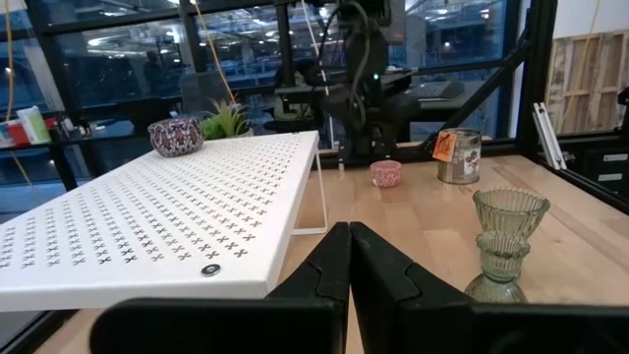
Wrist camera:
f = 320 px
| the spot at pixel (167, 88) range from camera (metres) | 3.2 |
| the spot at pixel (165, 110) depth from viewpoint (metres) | 2.4 |
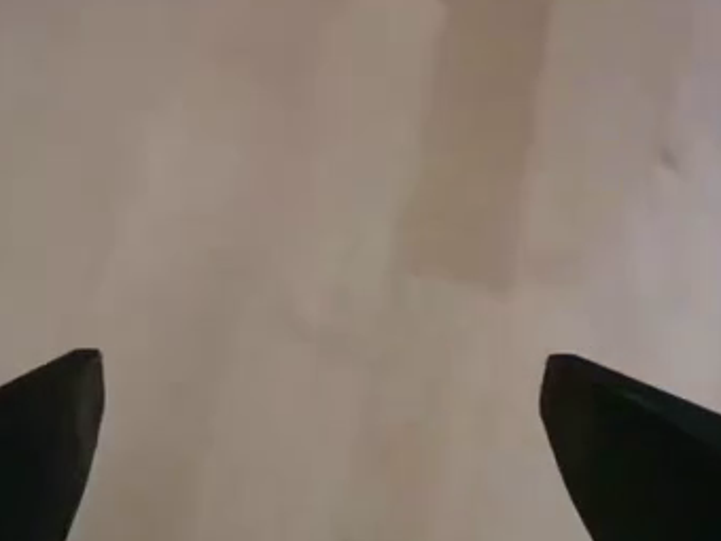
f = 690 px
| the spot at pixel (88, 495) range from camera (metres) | 0.2 |
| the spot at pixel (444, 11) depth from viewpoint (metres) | 0.3 |
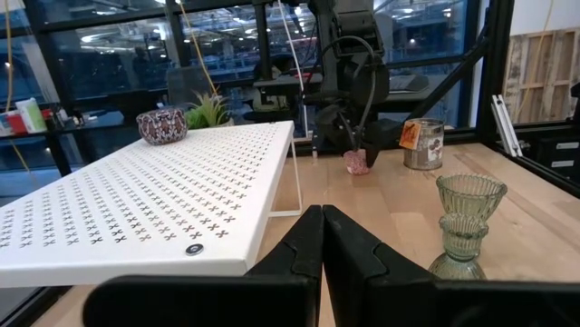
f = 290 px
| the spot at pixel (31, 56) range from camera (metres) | 3.1 |
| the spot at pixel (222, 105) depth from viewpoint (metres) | 0.7 |
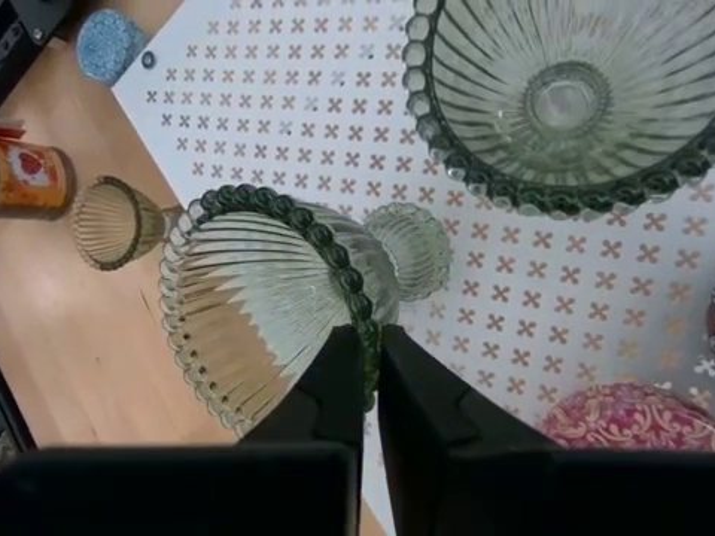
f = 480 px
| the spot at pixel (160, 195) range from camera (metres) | 0.4 |
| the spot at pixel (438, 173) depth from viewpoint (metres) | 0.2 |
